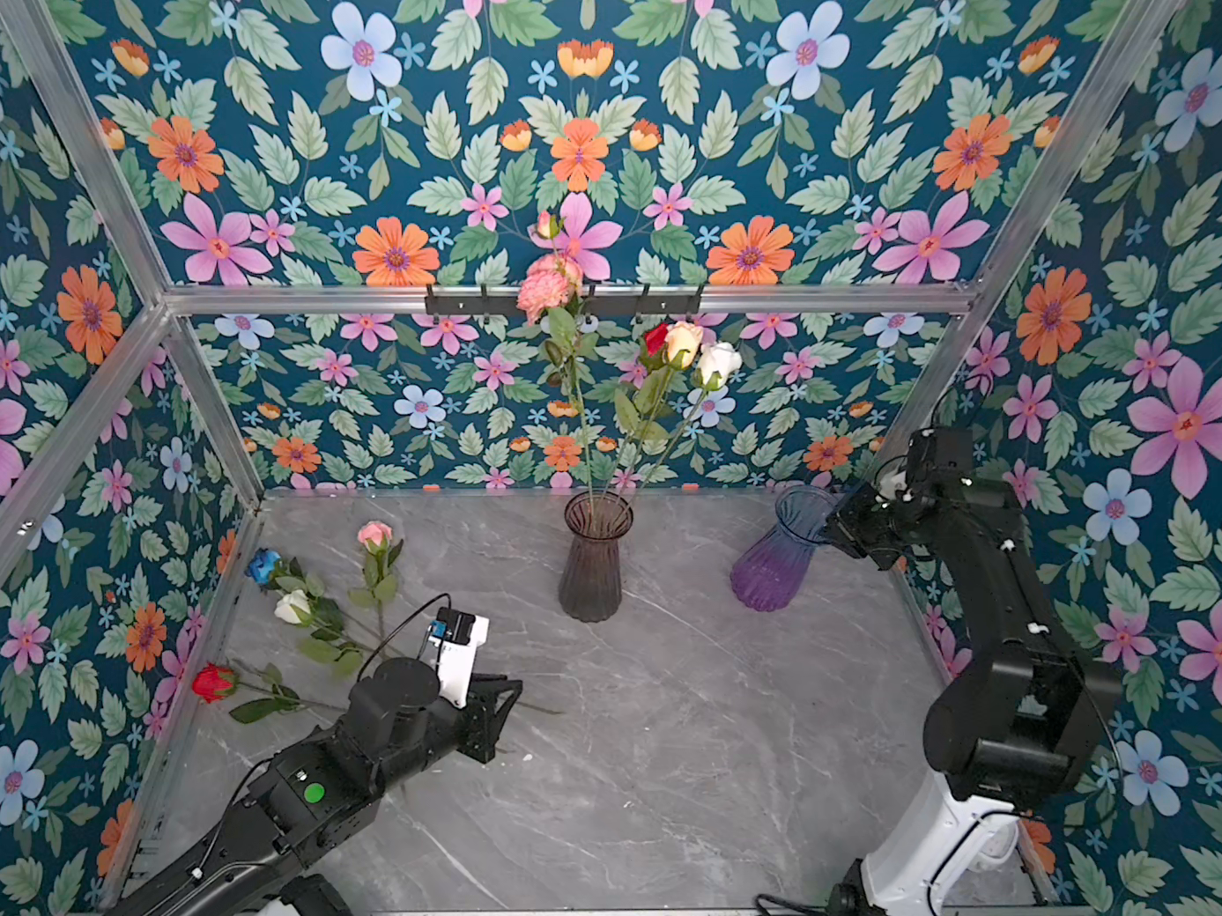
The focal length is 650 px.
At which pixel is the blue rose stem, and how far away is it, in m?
(265, 567), 1.048 m
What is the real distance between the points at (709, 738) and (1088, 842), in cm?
45.7
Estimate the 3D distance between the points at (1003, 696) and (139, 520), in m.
1.037
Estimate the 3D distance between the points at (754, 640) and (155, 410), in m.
0.988
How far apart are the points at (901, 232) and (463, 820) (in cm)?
99.5
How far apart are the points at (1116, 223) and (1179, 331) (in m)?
0.166
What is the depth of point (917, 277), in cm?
93.7
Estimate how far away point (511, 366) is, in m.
1.054
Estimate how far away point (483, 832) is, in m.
0.843
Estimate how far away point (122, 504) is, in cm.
89.6
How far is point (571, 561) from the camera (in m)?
0.974
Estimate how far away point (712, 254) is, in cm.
91.1
